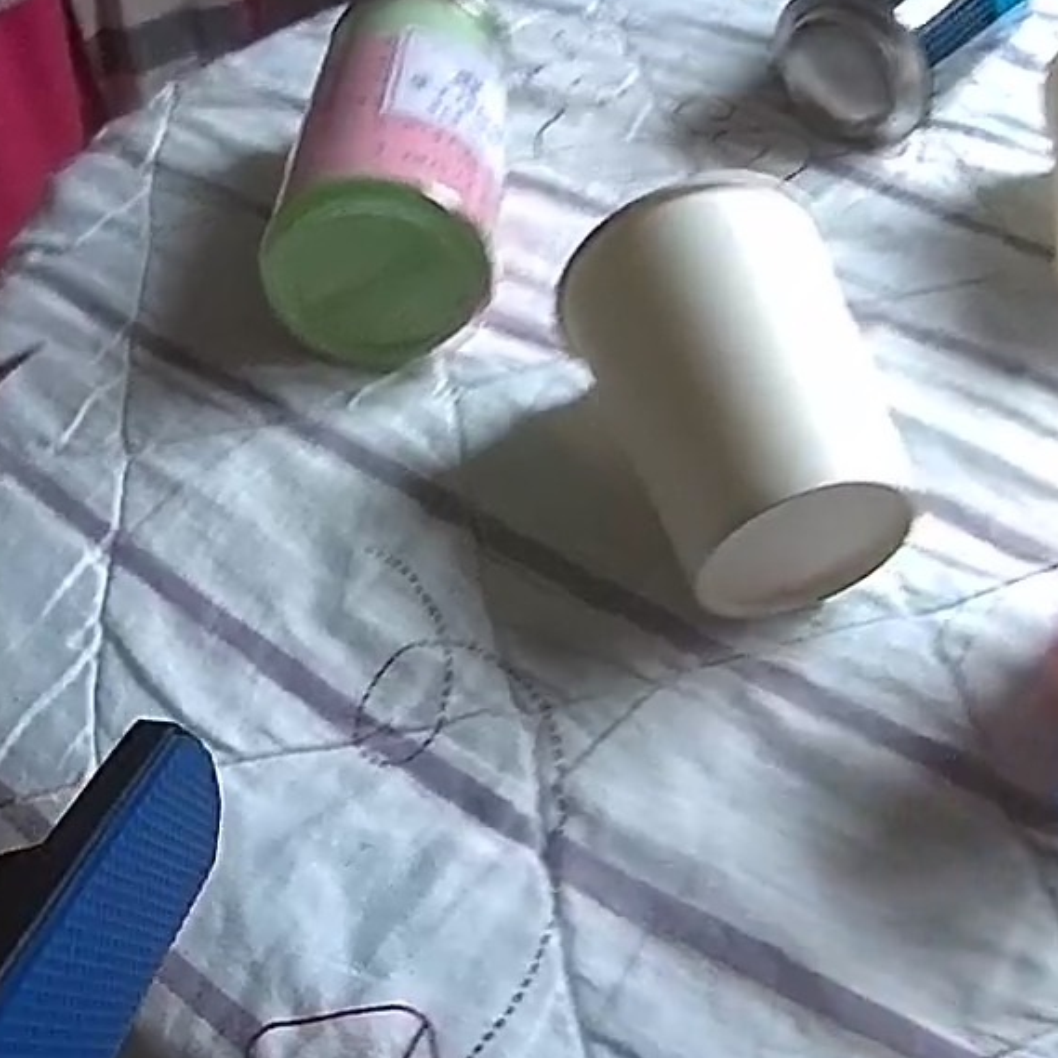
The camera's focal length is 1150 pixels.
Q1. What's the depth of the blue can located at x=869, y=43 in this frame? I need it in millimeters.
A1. 378

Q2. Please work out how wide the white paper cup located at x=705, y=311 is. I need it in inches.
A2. 2.4

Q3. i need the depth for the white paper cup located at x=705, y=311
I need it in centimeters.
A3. 25.3

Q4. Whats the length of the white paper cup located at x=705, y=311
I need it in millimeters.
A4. 102

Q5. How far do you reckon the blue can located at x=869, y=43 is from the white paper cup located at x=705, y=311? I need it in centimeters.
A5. 17.6

